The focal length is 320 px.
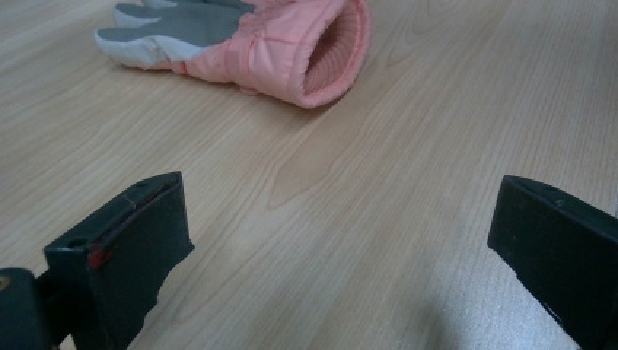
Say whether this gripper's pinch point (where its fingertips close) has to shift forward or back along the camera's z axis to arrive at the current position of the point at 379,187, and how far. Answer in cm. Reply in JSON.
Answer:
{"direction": "forward", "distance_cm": 3.7}

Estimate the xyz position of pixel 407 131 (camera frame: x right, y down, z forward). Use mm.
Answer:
(53, -24, 171)

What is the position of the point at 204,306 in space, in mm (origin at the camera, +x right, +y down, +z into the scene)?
(-40, 51, 122)

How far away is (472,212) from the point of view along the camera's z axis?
13.7 cm

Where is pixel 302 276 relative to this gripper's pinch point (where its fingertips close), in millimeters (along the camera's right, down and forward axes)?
(-12, 33, 13)

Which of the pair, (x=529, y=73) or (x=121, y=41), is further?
(x=121, y=41)

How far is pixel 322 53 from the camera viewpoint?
0.199 m

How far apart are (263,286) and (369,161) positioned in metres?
0.079

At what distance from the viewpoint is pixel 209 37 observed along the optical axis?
20.4cm

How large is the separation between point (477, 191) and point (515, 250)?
0.214 feet

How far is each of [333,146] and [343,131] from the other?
0.50 inches

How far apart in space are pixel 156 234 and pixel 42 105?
0.712 ft

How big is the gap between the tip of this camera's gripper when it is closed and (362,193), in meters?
0.038

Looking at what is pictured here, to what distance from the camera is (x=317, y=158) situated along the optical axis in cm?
16.5

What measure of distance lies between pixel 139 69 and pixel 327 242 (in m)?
0.203

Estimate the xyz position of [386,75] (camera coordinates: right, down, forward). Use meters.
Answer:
(0.050, -0.065, 0.205)

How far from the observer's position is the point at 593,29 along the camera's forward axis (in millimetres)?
217

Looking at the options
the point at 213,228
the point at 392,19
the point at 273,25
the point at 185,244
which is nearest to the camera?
the point at 185,244

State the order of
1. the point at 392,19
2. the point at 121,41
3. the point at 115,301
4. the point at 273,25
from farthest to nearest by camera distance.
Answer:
the point at 392,19 → the point at 121,41 → the point at 273,25 → the point at 115,301

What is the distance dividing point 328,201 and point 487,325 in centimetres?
7.7

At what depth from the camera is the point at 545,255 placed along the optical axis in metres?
0.074

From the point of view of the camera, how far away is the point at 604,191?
138 mm

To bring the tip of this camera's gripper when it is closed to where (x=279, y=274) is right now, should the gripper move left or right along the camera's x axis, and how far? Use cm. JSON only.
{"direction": "left", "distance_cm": 2.2}

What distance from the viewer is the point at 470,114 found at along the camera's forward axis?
0.576 ft

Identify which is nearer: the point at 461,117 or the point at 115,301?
the point at 115,301

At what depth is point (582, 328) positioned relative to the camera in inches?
2.61

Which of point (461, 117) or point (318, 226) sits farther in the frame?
point (461, 117)
